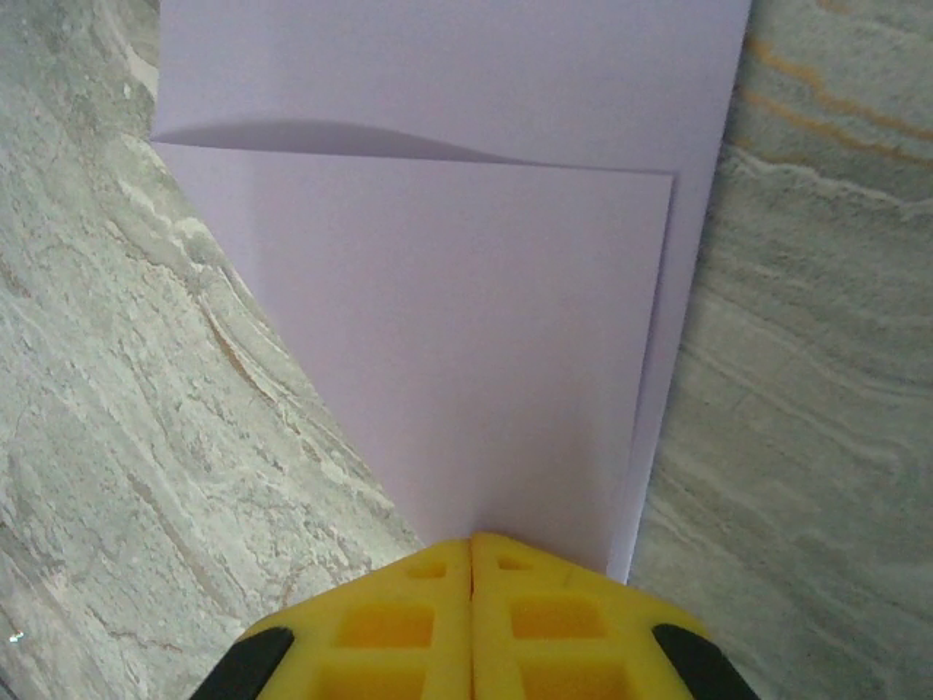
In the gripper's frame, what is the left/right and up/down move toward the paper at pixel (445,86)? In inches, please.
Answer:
Left by 0.2 in, then up by 2.8 in
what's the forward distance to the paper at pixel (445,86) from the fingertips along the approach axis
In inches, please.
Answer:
Around 0.8 in
